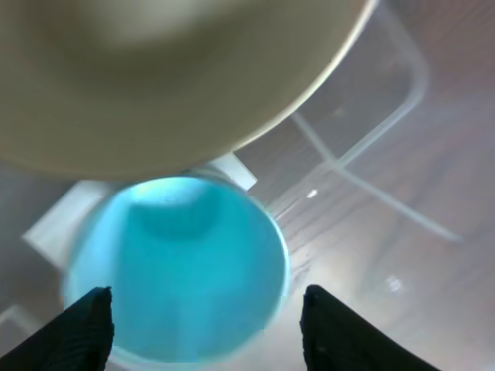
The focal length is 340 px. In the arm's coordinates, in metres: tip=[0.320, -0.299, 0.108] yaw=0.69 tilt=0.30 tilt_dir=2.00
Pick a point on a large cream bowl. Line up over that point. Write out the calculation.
Large cream bowl: at (124, 68)
Spot straight below the gripper: (183, 211)
Error right in the image ~ -0.029 m
Error up in the image ~ 0.076 m
Image right, in the arm's axes = (cos(yaw), sin(yaw)) = (cos(0.69), sin(0.69)) = (0.771, 0.637)
Image up, in the arm's axes = (-sin(yaw), cos(yaw)) = (-0.637, 0.771)
Move = error right * image right + error up * image up = -0.029 * (0.771, 0.637) + 0.076 * (-0.637, 0.771) = (-0.071, 0.040) m
Target = tip + move = (0.320, -0.299) + (-0.071, 0.040) = (0.249, -0.259) m
Length of the move = sqrt((-0.071)**2 + 0.040**2) = 0.081 m
Lined up before the move (within 0.02 m)? 0.081 >= 0.02, so no
